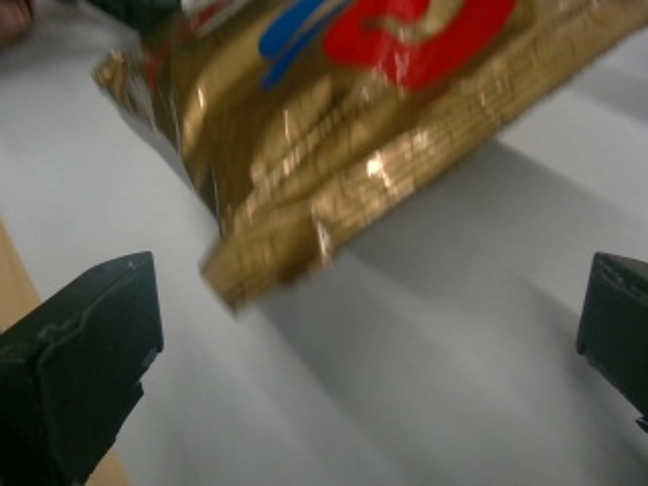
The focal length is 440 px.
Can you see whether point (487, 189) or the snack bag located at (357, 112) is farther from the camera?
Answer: point (487, 189)
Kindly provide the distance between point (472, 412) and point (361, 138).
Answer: about 3 inches
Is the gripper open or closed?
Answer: The gripper is open.
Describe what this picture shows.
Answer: A shiny gold packet with red and blue markings is seen close up above a pale surface, with two dark gripper jaws at the left and right edges.
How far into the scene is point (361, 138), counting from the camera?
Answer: about 3 inches
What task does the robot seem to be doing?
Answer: Possibly picking up a shiny packet
